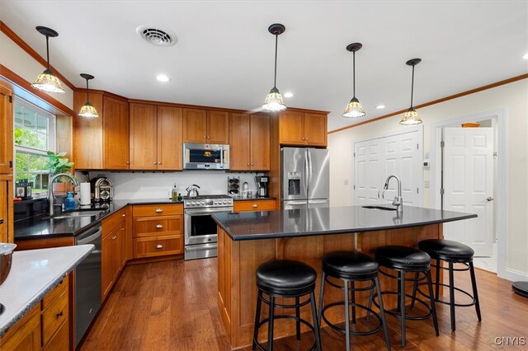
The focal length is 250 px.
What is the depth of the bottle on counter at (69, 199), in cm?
281.8
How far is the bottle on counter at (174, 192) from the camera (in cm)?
395.5
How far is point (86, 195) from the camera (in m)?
3.121
